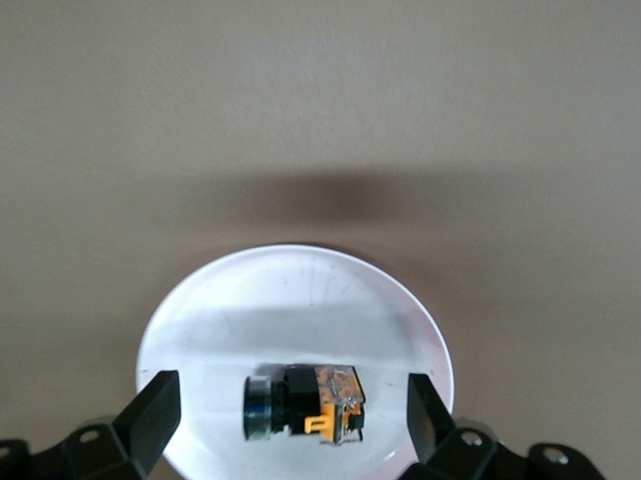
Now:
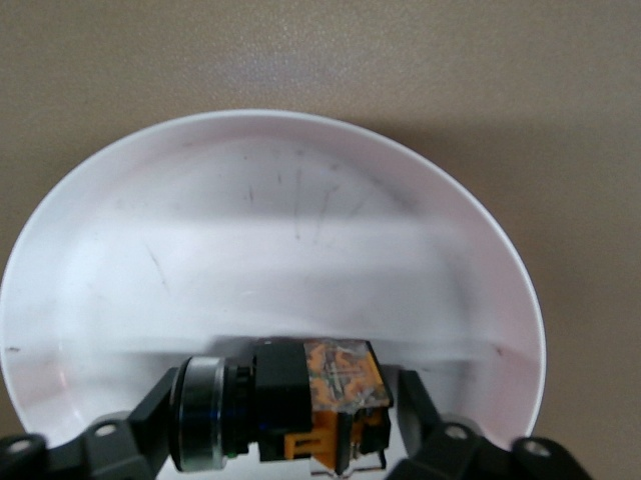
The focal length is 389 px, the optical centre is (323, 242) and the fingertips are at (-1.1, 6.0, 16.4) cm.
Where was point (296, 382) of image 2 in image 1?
[311, 390]
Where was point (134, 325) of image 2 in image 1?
[211, 356]
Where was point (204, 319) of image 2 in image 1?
[254, 352]
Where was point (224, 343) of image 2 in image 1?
[266, 367]
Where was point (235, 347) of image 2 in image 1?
[272, 370]
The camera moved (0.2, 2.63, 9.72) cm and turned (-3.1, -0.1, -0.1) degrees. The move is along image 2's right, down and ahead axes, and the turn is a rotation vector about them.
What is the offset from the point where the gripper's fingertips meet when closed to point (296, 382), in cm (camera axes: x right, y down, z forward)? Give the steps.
Match in image 1: (311, 390)
Lens distortion: small
Corrected for the turn = (311, 390) rotated by (3.1, 0.1, 0.1) degrees = (312, 366)
Disparity in x = 312 − 296 = 16 px
Pixels from centre = 312 − 323 = -11 px
Depth = (focal length × move right − pixels from centre × move ahead) ÷ disparity = (389 × 0.2 − (-11) × 9.72) ÷ 16 = (77.8 − (-106.92)) ÷ 16 = 184.72 ÷ 16 = 11.5 cm
Right of the camera = (x − centre x) × depth ÷ focal length = (296 − 323) × 11.5 ÷ 389 = -0.8 cm
Down from the camera = (y − centre y) × depth ÷ focal length = (382 − 242) × 11.5 ÷ 389 = 4.1 cm
Offset = (right, down, depth) − fingertips = (-0.8, 4.1, 11.5) − (-1.1, 6.0, 16.4) = (0.3, -1.9, -4.9) cm
If I closed now, would that point be between the fingertips? no
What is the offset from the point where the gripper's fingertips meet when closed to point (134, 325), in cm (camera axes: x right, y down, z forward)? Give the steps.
Match in image 1: (211, 356)
Lens distortion: small
Corrected for the turn = (211, 356) rotated by (3.1, 0.1, 0.1) degrees = (213, 333)
Disparity in x = 213 − 134 = 79 px
Pixels from centre = 213 − 323 = -110 px
Depth = (focal length × move right − pixels from centre × move ahead) ÷ disparity = (389 × 0.2 − (-110) × 9.72) ÷ 79 = (77.8 − (-1069.2)) ÷ 79 = 1147 ÷ 79 = 14.5 cm
Right of the camera = (x − centre x) × depth ÷ focal length = (134 − 323) × 14.5 ÷ 389 = -7.0 cm
Down from the camera = (y − centre y) × depth ÷ focal length = (325 − 242) × 14.5 ÷ 389 = 3.1 cm
Offset = (right, down, depth) − fingertips = (-7.0, 3.1, 14.5) − (-1.1, 6.0, 16.4) = (-5.9, -2.9, -1.9) cm
If I closed now, would that point be between the fingertips? no
